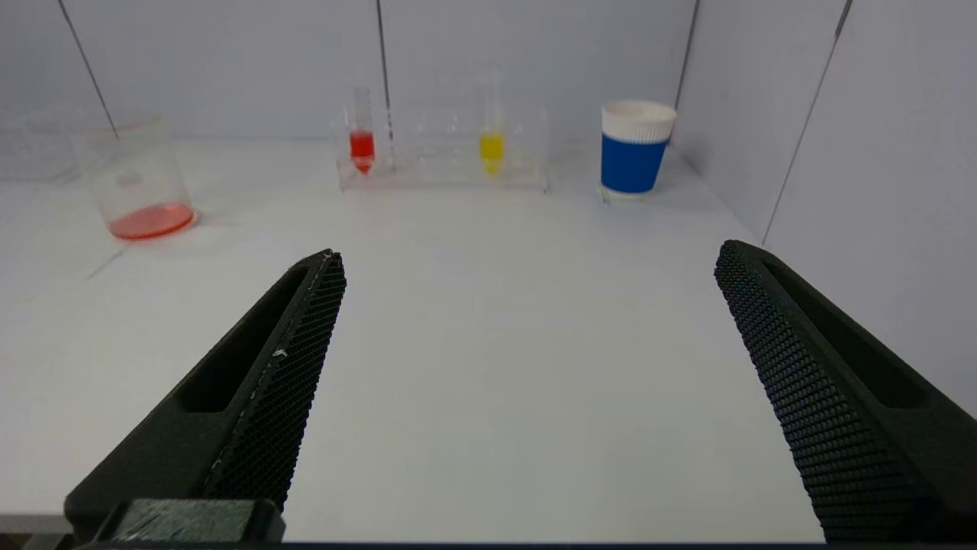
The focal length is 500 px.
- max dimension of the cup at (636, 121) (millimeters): 110
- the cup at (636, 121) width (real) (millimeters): 64
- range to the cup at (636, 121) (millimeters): 493
